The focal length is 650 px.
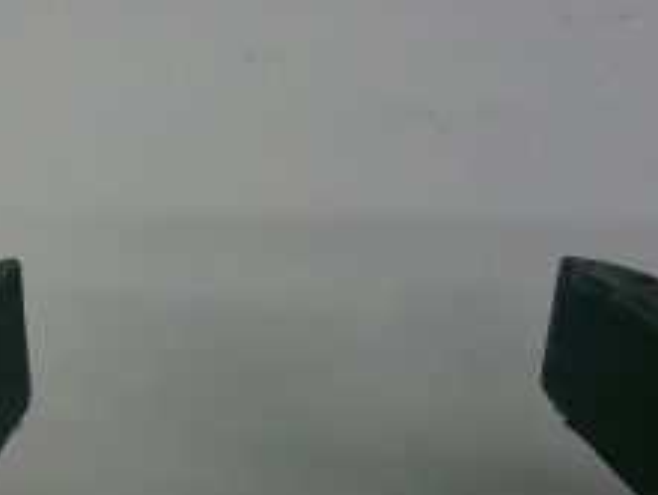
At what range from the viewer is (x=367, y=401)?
0.445 feet

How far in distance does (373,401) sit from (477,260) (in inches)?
1.60

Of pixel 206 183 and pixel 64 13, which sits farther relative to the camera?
pixel 64 13

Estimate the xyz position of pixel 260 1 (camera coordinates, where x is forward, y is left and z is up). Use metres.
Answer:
(0.197, 0.021, 0.075)

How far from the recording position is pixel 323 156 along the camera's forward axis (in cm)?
16.7

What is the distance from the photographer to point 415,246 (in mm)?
154

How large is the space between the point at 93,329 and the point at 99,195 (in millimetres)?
38

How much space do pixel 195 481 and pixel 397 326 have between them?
5.4 cm

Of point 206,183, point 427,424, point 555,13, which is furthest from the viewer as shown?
point 555,13

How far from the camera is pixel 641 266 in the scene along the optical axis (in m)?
0.15

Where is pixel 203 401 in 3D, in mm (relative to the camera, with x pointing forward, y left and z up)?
(135, 27, -33)

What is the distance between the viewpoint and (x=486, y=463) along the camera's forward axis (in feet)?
0.43

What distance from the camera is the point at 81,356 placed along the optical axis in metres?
0.14

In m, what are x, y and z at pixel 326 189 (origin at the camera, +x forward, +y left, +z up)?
(0.162, 0.001, 0.014)

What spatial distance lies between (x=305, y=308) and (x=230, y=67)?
7.9cm

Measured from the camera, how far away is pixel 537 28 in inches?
7.39

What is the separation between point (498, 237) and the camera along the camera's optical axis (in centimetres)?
15.5

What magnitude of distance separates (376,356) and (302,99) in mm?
75

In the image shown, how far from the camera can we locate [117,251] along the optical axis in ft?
0.50

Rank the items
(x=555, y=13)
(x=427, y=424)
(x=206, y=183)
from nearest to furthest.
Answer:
(x=427, y=424) → (x=206, y=183) → (x=555, y=13)

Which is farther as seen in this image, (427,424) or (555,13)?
(555,13)

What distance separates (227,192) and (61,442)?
7.1 cm
